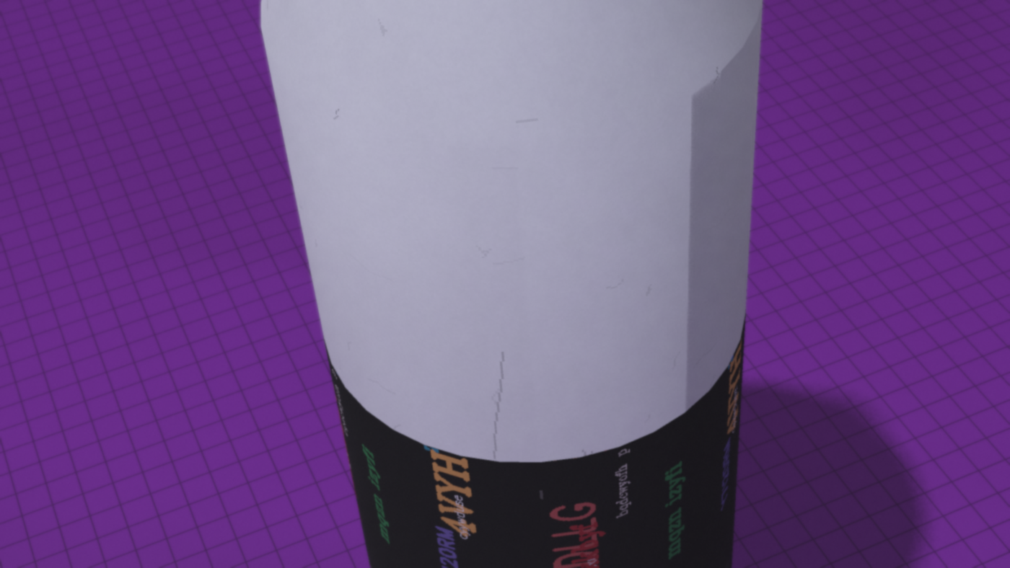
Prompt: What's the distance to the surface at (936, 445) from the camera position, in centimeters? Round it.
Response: 50 cm.

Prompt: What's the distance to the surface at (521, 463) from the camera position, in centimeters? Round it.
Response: 31 cm.

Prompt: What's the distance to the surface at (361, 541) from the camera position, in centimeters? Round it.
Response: 49 cm.

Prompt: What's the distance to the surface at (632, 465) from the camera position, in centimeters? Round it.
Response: 32 cm.

